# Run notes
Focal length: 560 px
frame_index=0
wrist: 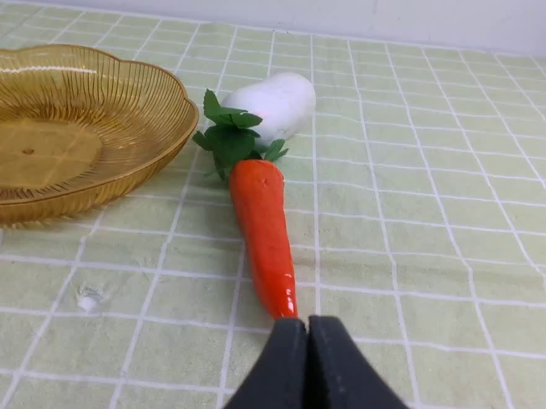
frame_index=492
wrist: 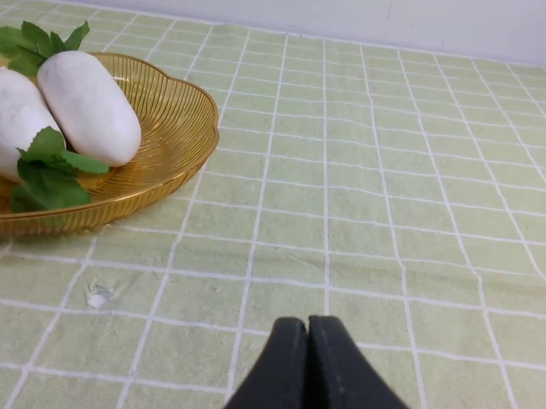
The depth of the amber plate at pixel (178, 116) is 0.460 m.
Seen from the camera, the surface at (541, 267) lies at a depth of 0.383 m.
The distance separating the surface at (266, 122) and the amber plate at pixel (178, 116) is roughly 0.093 m.
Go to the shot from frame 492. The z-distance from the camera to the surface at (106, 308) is 0.308 m.
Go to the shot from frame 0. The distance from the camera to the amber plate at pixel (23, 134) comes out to 0.455 m.
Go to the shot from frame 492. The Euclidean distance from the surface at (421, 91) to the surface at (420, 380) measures 0.413 m.
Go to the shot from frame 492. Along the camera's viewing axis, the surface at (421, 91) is 0.630 m out.
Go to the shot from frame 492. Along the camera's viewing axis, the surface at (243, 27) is 0.740 m out.
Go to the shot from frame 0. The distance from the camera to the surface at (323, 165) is 0.462 m.
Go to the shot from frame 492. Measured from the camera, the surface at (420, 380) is 0.291 m away.
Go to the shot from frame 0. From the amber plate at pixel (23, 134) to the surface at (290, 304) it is 0.281 m.
